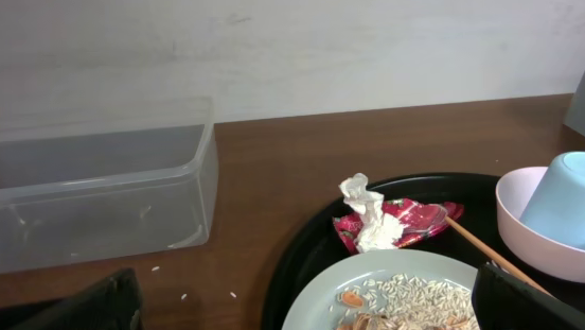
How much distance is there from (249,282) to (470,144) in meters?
0.378

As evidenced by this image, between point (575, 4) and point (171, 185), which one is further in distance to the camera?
point (575, 4)

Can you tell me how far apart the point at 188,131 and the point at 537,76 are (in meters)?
0.622

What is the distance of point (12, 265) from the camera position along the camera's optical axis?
0.340m

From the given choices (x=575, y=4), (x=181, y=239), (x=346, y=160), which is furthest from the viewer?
(x=575, y=4)

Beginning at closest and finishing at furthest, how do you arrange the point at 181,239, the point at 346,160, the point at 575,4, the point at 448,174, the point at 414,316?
the point at 414,316 < the point at 181,239 < the point at 448,174 < the point at 346,160 < the point at 575,4

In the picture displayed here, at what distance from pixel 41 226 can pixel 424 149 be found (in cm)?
45.8

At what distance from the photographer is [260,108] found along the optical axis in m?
0.619

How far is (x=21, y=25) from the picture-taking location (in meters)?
0.530

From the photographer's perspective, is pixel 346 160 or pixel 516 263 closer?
pixel 516 263

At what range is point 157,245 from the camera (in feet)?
1.145

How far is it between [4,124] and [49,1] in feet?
0.793

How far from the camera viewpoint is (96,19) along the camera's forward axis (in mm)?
531

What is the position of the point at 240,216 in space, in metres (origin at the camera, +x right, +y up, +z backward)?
(-0.059, -0.059, -0.394)

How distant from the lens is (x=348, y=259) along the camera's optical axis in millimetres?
301

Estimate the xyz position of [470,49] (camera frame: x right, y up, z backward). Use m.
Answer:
(0.309, 0.201, -0.580)

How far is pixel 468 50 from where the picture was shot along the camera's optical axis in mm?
581

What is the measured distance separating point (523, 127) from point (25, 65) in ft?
2.613

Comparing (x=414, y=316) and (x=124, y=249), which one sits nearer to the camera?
(x=414, y=316)

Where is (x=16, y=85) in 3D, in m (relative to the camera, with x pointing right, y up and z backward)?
(-0.448, 0.129, -0.577)

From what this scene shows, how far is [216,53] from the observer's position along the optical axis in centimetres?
56.7

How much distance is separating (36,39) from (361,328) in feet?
2.016

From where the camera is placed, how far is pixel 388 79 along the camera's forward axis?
601 mm
